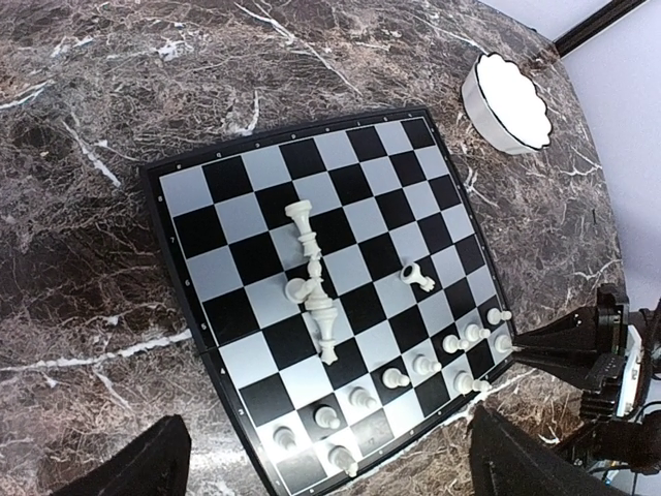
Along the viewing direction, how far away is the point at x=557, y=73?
approximately 20.5 in
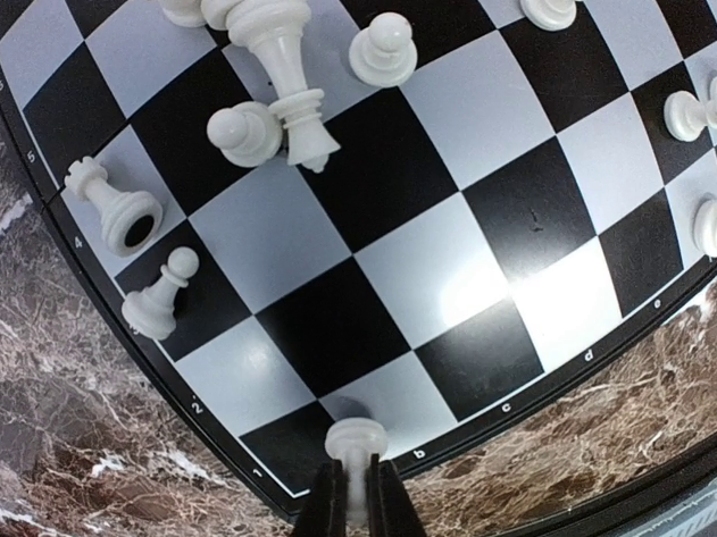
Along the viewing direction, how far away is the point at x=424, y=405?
approximately 4.4 in
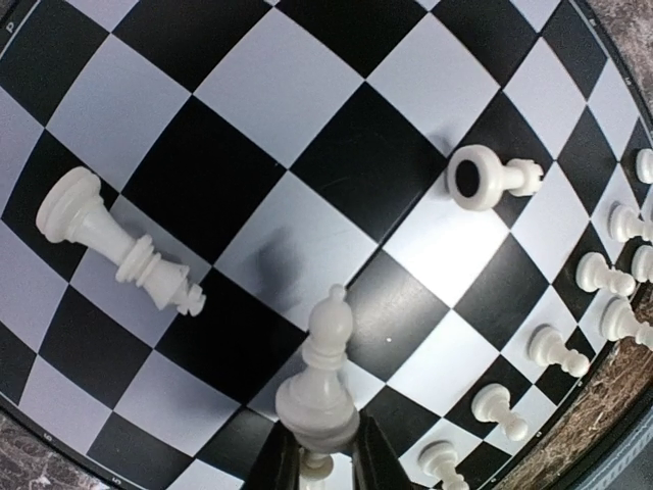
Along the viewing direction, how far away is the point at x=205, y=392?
approximately 3.8 in
